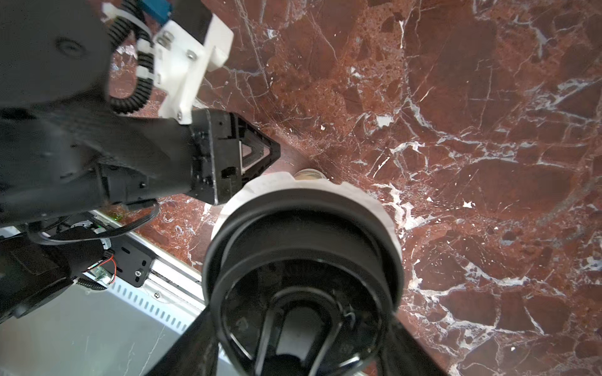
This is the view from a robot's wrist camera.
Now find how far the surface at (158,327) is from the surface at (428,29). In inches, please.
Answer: 23.3
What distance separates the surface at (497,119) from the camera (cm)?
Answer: 25.8
